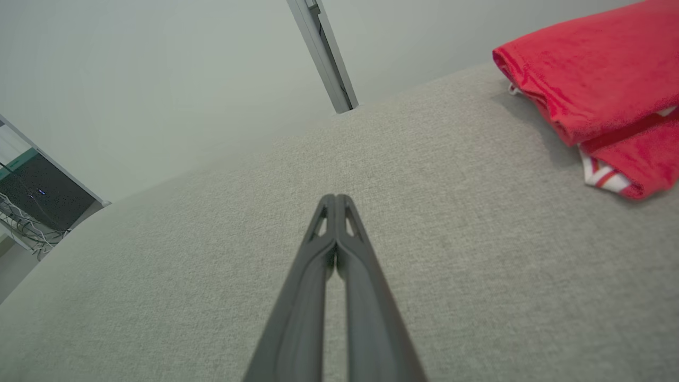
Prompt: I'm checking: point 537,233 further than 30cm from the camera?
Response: No

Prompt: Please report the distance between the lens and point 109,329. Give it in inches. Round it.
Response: 9in

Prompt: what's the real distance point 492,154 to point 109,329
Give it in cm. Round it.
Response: 36cm

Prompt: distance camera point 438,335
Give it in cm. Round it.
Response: 13cm

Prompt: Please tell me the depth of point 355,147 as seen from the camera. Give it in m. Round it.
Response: 0.29m

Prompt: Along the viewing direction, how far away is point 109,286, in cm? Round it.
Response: 27cm

